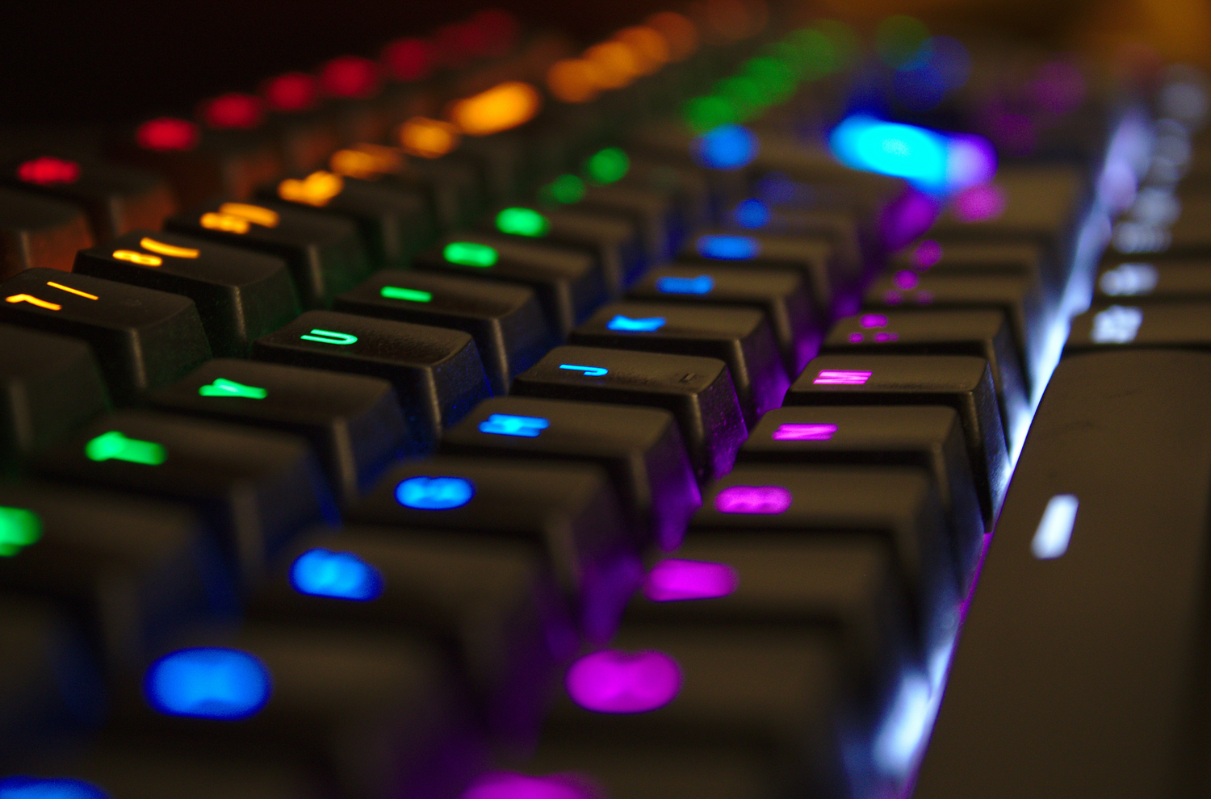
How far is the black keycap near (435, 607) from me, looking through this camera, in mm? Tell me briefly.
Approximately 93mm.
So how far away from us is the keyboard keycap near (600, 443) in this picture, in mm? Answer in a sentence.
The keyboard keycap near (600, 443) sits about 108mm away.
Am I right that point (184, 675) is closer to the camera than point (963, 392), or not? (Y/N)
Y
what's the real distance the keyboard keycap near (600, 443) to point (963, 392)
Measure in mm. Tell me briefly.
Close to 28mm.
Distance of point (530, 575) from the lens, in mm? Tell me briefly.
Depth: 96mm.
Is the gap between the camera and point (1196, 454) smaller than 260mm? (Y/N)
Y
